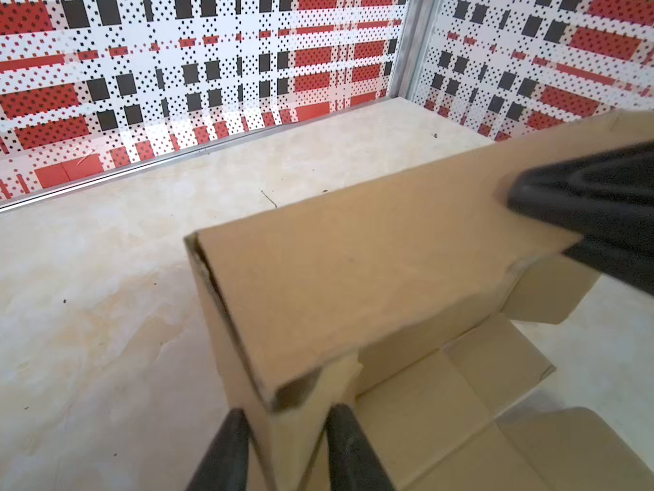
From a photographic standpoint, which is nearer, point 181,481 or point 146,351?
point 181,481

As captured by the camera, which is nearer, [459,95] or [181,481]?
[181,481]

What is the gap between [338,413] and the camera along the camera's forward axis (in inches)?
3.52

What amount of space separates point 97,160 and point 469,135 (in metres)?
0.52

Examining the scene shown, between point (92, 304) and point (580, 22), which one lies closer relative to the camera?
point (92, 304)

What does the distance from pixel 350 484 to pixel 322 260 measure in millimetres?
44

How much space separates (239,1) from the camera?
0.38 meters

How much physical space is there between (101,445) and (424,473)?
178mm

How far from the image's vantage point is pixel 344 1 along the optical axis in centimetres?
47.6

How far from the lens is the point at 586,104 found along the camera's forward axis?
0.48 meters

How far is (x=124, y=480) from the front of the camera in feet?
0.53

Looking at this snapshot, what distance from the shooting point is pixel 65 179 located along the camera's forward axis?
0.35 metres

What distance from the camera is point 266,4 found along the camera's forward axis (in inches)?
15.95

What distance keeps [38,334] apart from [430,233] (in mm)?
262

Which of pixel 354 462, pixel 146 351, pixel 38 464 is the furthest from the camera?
pixel 146 351

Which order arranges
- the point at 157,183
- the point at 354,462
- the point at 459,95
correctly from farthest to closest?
the point at 459,95
the point at 157,183
the point at 354,462

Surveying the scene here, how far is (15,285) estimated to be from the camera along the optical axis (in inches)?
8.84

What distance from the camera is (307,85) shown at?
51.3cm

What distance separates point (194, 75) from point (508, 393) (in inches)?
17.39

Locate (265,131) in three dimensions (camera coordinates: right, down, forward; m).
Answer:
(-0.095, -0.163, 0.482)

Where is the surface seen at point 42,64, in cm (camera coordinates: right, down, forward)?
(-28.0, -16.7, 28.4)

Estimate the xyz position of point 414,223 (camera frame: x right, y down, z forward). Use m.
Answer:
(0.023, -0.006, 0.091)
